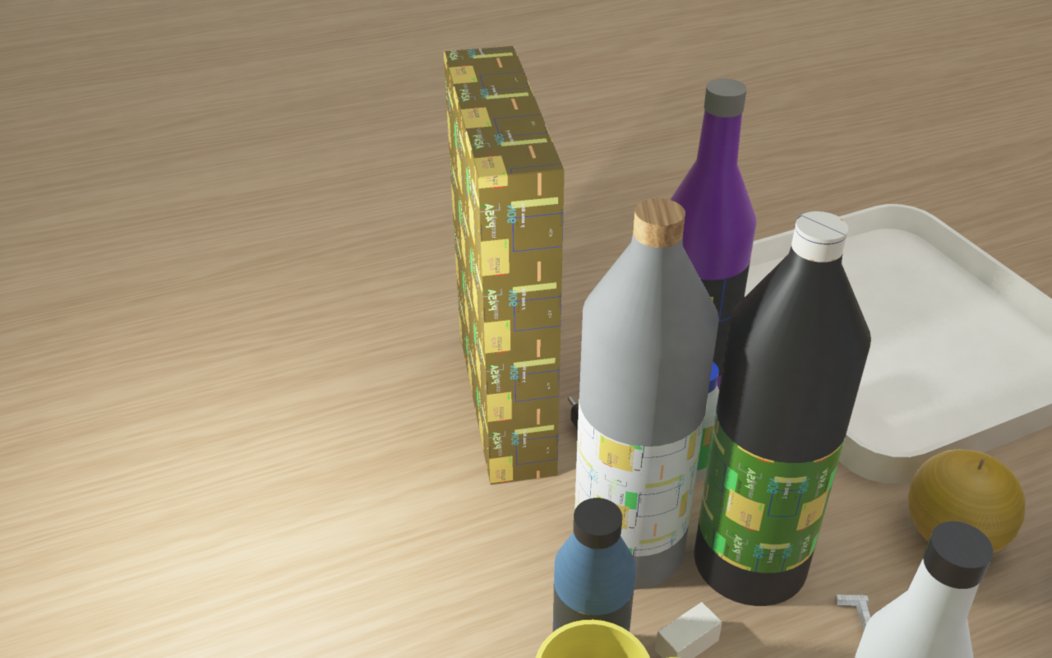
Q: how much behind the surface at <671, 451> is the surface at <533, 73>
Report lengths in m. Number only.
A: 0.783
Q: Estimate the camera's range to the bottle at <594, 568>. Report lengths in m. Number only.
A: 0.630
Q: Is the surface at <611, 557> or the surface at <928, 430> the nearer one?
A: surface at <611, 557>
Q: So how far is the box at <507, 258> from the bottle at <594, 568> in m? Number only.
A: 0.221
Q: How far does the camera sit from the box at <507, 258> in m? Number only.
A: 0.714
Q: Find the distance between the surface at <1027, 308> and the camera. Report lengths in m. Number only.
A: 1.024
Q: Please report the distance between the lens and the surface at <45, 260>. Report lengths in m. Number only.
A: 1.113
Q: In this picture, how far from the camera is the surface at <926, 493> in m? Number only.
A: 0.774
